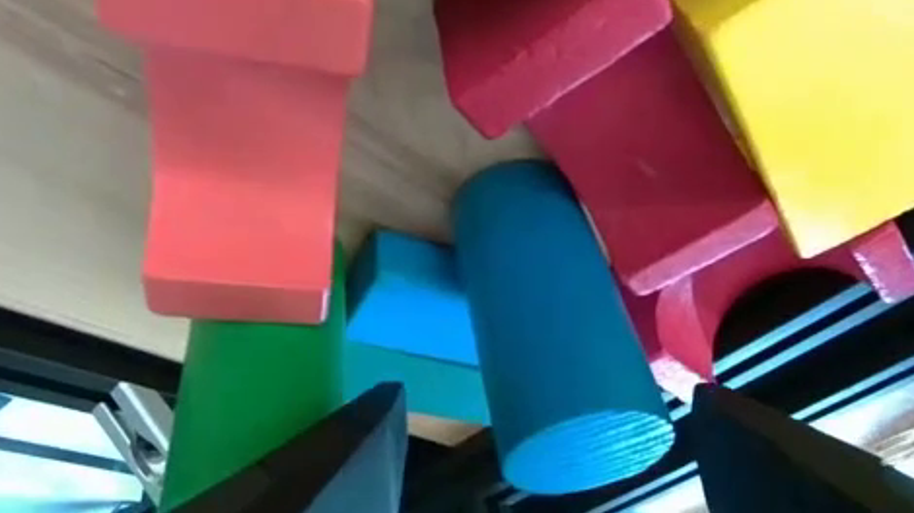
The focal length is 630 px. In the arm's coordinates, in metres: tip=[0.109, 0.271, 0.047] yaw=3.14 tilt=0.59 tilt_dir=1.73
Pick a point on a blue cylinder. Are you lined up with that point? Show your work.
Blue cylinder: at (559, 333)
Spot straight below the gripper: (558, 408)
Gap right in the picture ≈ 0.001 m
Gap up in the picture ≈ 0.012 m
Picture right, in the arm's axes = (cos(yaw), sin(yaw)) = (cos(3.14), sin(3.14)) = (-1.000, 0.002)
Picture up, in the arm's axes = (-sin(yaw), cos(yaw)) = (-0.002, -1.000)
Move = gap right × picture right + gap up × picture up = 0.001 × (-1.000, 0.002) + 0.012 × (-0.002, -1.000) = (-0.001, -0.012) m
Target = tip + move = (0.109, 0.271) + (-0.001, -0.012) = (0.108, 0.259) m
Length of the move = √((-0.001)² + (-0.012)²) = 0.012 m
Lined up (within 0.02 m)? 0.012 < 0.02, so yes
